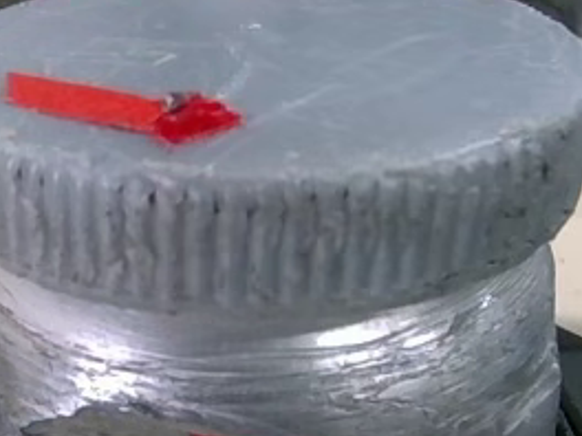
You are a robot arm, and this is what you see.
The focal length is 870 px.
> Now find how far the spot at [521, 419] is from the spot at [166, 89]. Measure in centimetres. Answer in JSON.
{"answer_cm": 3.5}
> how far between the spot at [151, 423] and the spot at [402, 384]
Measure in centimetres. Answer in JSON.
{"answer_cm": 1.7}
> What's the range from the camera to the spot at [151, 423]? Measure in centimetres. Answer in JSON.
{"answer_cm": 5.7}
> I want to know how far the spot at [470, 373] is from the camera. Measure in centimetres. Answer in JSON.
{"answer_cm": 6.2}
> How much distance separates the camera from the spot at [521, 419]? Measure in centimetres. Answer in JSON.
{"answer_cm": 6.6}
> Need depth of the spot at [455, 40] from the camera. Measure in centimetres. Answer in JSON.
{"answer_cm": 7.3}
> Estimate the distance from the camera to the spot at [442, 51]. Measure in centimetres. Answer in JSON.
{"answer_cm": 7.1}
